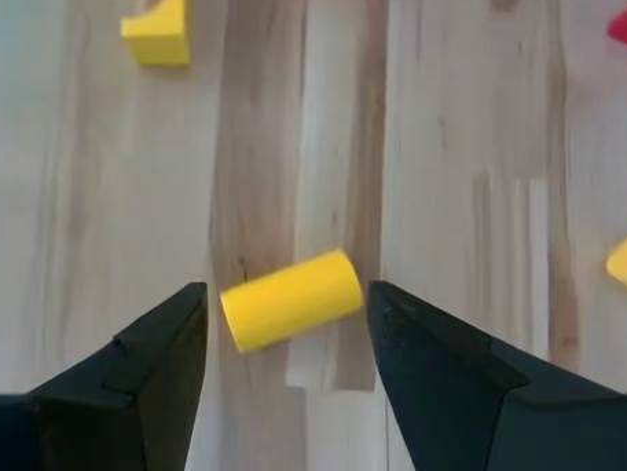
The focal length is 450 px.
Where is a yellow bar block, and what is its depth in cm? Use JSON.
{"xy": [294, 299], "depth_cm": 19.7}
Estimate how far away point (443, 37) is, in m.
0.24
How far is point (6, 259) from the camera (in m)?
0.22
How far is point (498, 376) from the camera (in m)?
0.06
